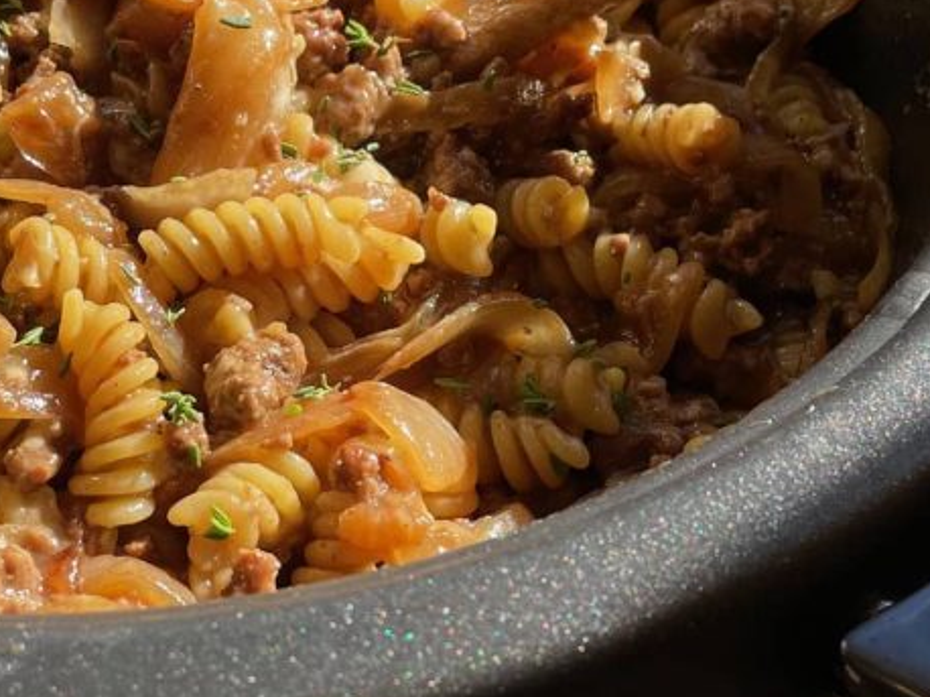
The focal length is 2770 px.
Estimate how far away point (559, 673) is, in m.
0.31
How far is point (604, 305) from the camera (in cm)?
42.8
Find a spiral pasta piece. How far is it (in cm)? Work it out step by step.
Pixel: (114, 411)
Edges: (82, 293), (130, 523)
Size in the image = √((130 − 82)² + (523 − 293)²) = 235 px
Real size ≈ 3.3 cm
Depth = focal length × real size / size in the image = 2770 × 3.3 / 235 = 38.9 cm
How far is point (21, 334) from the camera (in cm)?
40.7
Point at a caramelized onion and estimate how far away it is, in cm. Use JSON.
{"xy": [232, 86], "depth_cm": 42.1}
